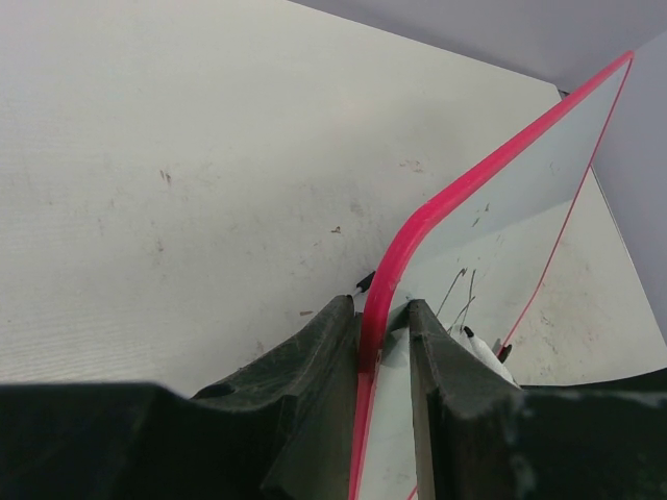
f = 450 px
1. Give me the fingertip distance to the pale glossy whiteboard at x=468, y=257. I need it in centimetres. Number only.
5.0
